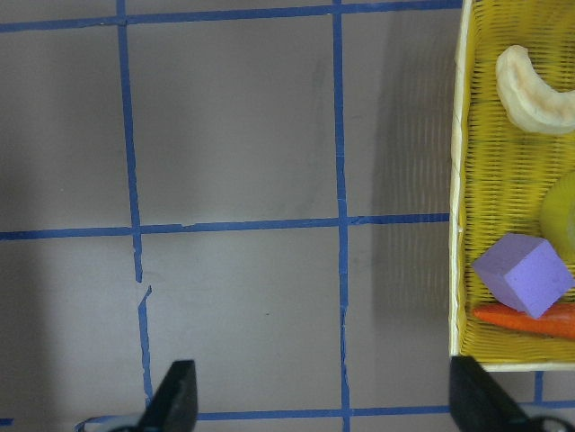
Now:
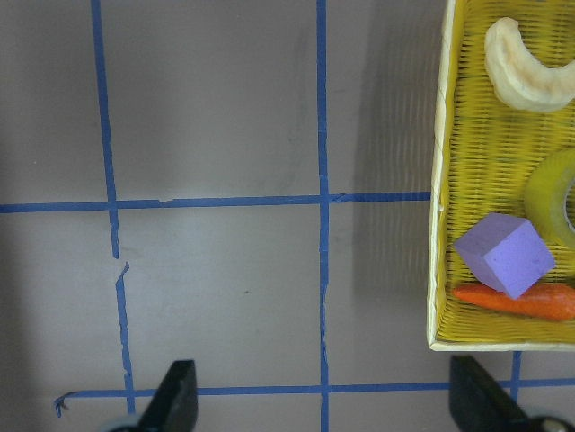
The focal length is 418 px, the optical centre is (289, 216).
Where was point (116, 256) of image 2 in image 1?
[139, 280]
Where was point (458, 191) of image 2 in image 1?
[475, 212]
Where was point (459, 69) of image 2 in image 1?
[472, 95]
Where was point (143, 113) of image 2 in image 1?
[167, 141]
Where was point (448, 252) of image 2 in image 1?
[467, 272]
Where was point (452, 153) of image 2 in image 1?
[467, 175]
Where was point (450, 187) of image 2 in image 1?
[467, 208]
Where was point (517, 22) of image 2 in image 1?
[527, 50]
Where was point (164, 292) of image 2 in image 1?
[186, 316]
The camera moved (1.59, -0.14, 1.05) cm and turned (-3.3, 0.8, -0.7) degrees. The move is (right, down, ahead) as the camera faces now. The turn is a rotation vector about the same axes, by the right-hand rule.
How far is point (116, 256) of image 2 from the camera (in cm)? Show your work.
Same point in image 1: (139, 280)
Lens distortion: small
With the camera's turn undone = (139, 280) rotated by (3.3, -0.8, 0.7) degrees = (133, 254)
Disparity in x = 133 - 116 = 17 px
Pixels from centre = 133 - 289 = -156 px
Depth = (focal length * move right - pixels from centre * move ahead) / disparity = (418 * 1.59 - (-156) * 1.05) / 17 = (664.62 - (-163.8)) / 17 = 828.42 / 17 = 48.7 cm
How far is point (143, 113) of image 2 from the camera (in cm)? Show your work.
Same point in image 1: (167, 141)
Lens distortion: small
With the camera's turn undone = (167, 141) rotated by (3.3, -0.8, 0.7) degrees = (160, 114)
Disparity in x = 160 - 143 = 17 px
Pixels from centre = 160 - 289 = -129 px
Depth = (focal length * move right - pixels from centre * move ahead) / disparity = (418 * 1.59 - (-129) * 1.05) / 17 = (664.62 - (-135.45)) / 17 = 800.07 / 17 = 47.1 cm
